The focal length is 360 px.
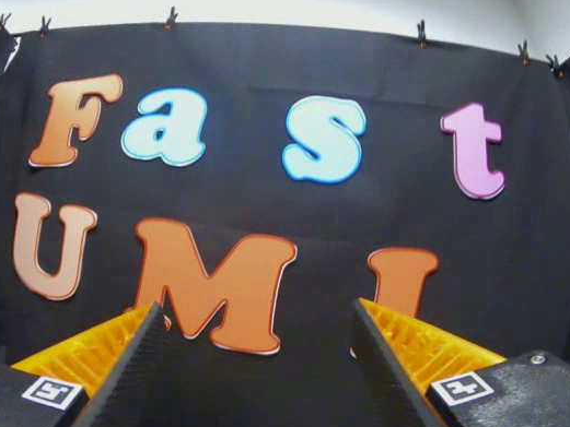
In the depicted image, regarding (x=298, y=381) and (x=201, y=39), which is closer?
(x=298, y=381)

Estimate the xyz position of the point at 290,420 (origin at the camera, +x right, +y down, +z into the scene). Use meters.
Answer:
(0.021, 0.504, 0.630)

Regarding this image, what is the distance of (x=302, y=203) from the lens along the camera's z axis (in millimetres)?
686

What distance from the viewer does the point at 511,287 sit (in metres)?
0.624

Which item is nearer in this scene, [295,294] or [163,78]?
[295,294]

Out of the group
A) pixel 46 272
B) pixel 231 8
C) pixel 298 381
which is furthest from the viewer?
pixel 231 8

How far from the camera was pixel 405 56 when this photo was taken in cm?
76.4

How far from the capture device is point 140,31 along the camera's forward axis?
862 mm

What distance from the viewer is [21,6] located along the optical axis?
99.6 centimetres

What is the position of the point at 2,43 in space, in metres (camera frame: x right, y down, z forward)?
(-0.933, -0.601, 0.773)

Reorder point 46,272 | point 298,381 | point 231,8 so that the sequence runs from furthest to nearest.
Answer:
1. point 231,8
2. point 46,272
3. point 298,381

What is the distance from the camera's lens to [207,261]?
682 mm

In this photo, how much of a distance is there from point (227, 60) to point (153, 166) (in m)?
0.352

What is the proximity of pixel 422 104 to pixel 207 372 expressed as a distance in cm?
80.2

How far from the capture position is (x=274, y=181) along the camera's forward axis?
0.702 meters

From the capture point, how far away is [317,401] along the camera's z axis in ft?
2.072

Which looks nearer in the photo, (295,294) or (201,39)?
(295,294)

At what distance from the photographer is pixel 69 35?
2.833 ft

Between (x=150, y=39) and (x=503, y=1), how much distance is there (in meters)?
1.609

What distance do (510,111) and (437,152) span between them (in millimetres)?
265

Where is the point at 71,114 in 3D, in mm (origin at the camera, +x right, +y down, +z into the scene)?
(-575, -289, 807)

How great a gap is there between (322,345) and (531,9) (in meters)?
1.754

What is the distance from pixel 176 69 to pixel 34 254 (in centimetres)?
67.7
